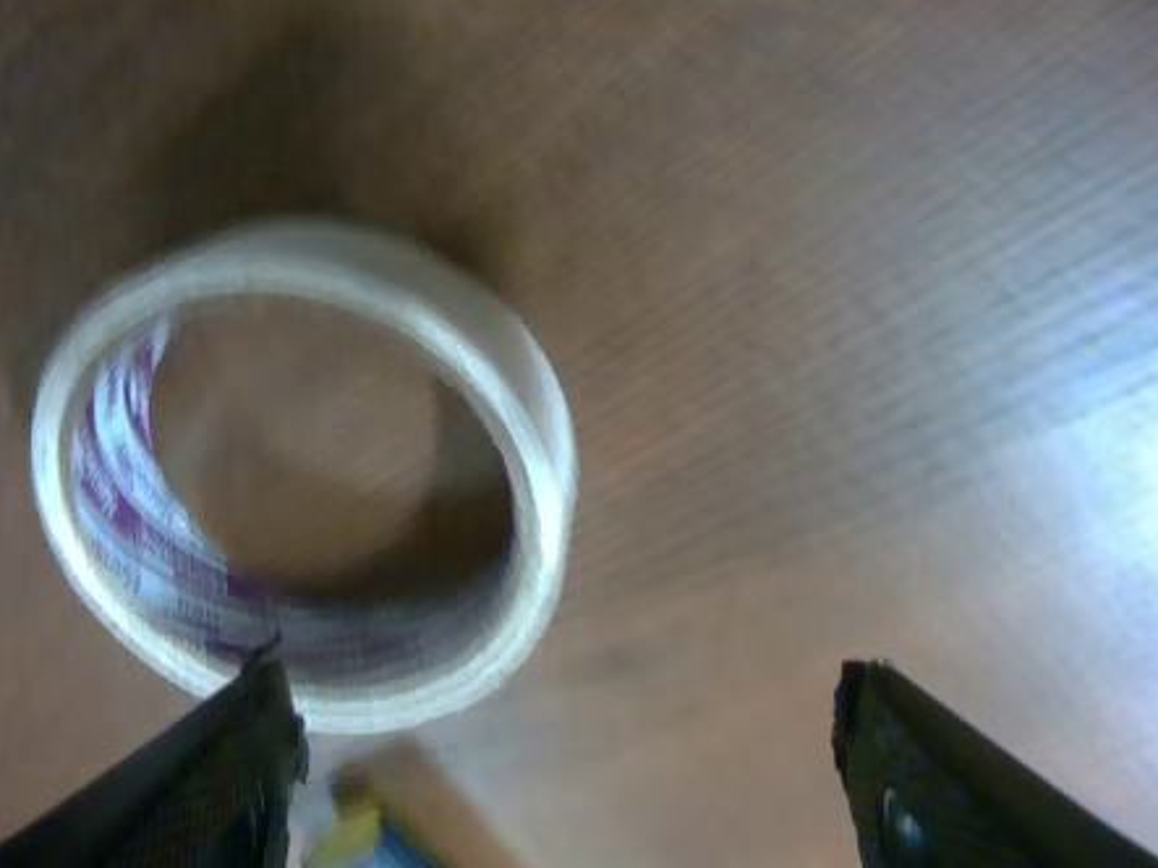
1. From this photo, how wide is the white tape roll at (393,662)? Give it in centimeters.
Approximately 9.8 cm.
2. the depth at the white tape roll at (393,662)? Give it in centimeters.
Approximately 17.4 cm.
